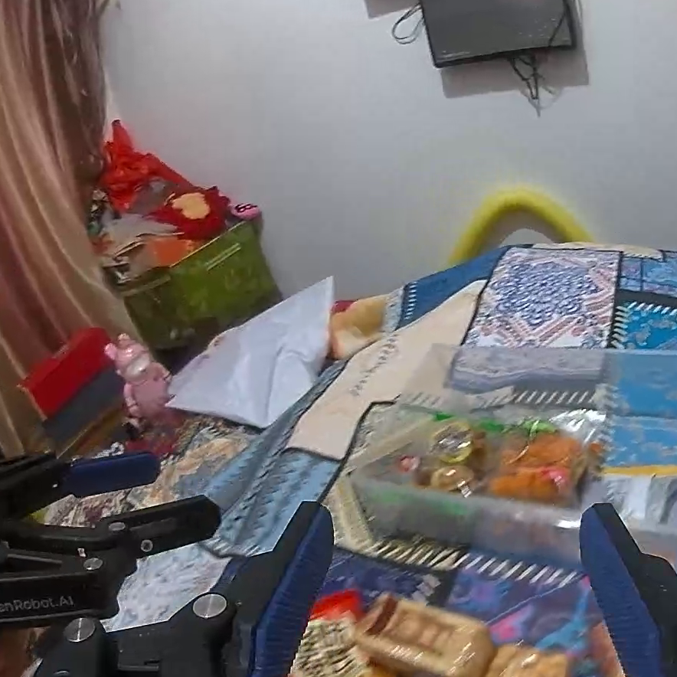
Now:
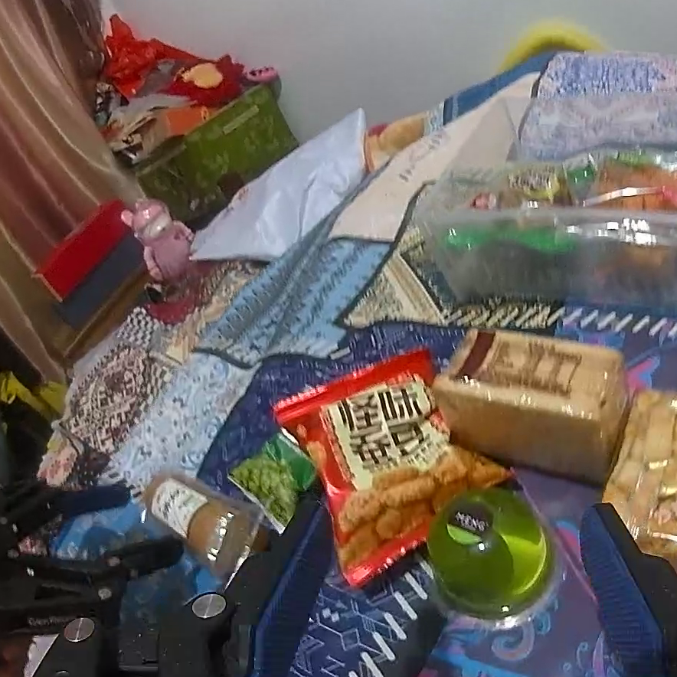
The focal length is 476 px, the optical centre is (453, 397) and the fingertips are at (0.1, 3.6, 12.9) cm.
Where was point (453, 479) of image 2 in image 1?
out of view
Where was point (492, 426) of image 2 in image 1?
[395, 663]
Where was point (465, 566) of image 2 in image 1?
out of view
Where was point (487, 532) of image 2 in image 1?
out of view
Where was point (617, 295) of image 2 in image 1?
[512, 545]
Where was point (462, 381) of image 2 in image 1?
[372, 636]
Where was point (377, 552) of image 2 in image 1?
out of view
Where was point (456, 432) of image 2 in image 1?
[372, 658]
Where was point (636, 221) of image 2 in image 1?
[516, 511]
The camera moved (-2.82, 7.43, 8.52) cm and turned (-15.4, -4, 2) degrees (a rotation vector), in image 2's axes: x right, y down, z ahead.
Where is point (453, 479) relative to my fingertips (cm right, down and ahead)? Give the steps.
Match in image 1: out of view, so can't triangulate
Depth ≈ 20.0 cm
Right of the camera = (x - centre x) * depth / focal length = (453 - 453) * 20.0 / 476 = 0.0 cm
Down from the camera = (y - centre y) * depth / focal length = (479 - 397) * 20.0 / 476 = 3.4 cm
From the fingertips = (right, down, depth) - fingertips = (0.0, 3.4, 20.0) - (0.1, 3.6, 12.9) = (-0.1, -0.2, 7.1) cm
Between the fingers? no
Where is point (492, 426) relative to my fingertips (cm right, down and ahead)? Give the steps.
Match in image 1: (395, 663)
Lens distortion: too large to triangulate
Depth ≈ 19.6 cm
Right of the camera = (x - centre x) * depth / focal length = (492 - 453) * 19.6 / 476 = 1.6 cm
Down from the camera = (y - centre y) * depth / focal length = (426 - 397) * 19.6 / 476 = 1.2 cm
From the fingertips = (right, down, depth) - fingertips = (1.6, 1.2, 19.6) - (0.1, 3.6, 12.9) = (1.5, -2.4, 6.7) cm
Between the fingers? no
